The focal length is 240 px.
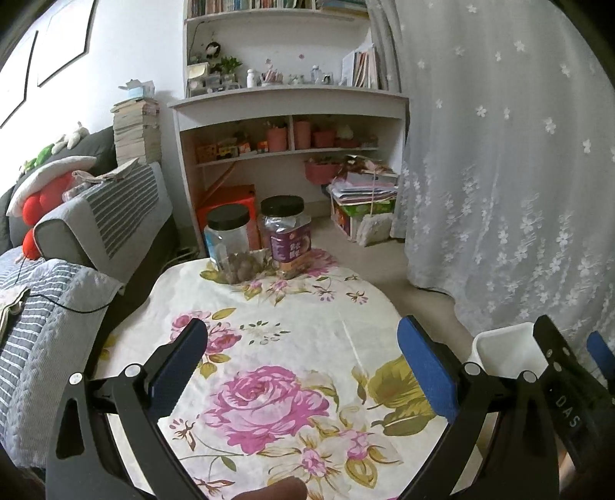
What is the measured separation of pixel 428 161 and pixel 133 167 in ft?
3.593

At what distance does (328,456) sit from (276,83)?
1.318m

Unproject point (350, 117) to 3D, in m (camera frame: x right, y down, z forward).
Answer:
(0.266, -0.771, 1.154)

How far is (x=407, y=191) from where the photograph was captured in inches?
37.73

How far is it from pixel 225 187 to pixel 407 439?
4.212ft

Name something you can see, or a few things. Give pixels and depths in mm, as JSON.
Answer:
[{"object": "bookshelf", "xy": [292, 127], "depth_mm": 1041}, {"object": "floral tablecloth", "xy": [269, 346], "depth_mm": 374}]

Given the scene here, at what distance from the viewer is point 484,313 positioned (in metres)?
0.530

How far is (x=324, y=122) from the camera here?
45.45 inches

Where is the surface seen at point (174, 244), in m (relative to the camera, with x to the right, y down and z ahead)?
(-0.695, -0.055, 1.148)

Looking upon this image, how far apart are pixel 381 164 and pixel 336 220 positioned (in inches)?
17.45

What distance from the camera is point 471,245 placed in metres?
0.622

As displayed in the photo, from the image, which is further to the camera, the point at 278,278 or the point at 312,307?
the point at 278,278

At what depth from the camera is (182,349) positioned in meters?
0.082

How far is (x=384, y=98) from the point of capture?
0.827m

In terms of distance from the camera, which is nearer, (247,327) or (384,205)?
(247,327)

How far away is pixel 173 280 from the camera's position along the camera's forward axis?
53.5cm

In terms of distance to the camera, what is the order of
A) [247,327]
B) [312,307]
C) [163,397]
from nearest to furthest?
1. [163,397]
2. [247,327]
3. [312,307]

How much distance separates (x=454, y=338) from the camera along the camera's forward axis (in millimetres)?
608
